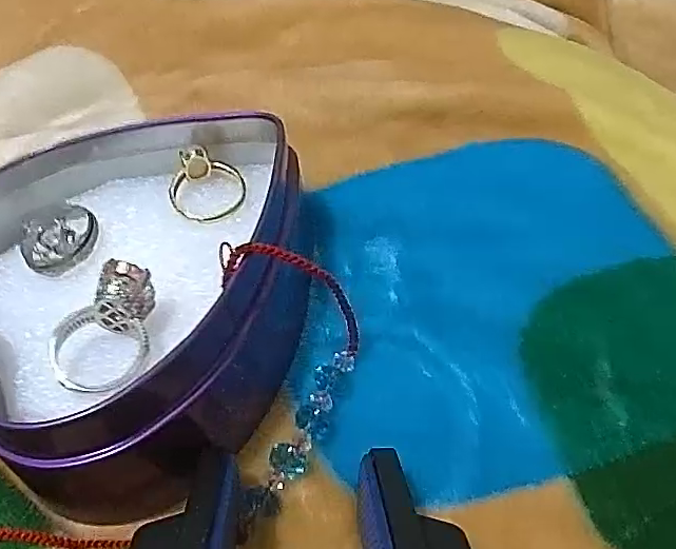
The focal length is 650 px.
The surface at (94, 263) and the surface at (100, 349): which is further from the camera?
The surface at (94, 263)

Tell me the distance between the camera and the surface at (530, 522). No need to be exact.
Approx. 11 cm

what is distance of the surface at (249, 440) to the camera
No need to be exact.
Approx. 13 cm

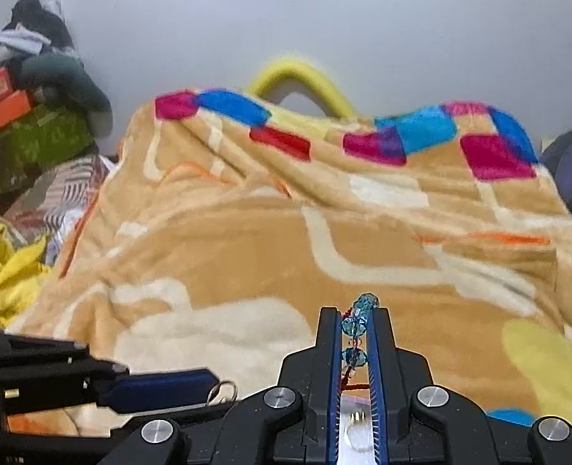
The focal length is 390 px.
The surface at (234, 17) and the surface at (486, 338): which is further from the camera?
The surface at (234, 17)

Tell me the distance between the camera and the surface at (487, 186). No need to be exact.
Approx. 52 cm

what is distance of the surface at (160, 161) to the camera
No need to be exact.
Approx. 63 cm

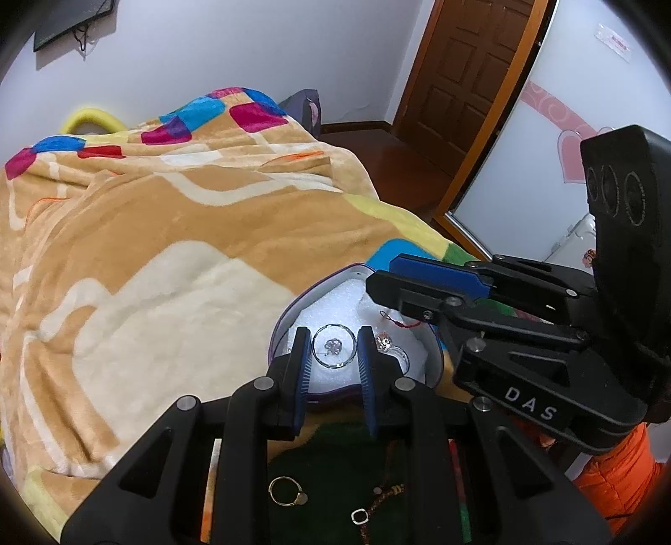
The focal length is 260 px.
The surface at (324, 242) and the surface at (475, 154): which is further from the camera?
The surface at (475, 154)

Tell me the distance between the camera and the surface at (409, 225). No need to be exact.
Approx. 27 cm

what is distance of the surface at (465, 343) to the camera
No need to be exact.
Approx. 8 cm

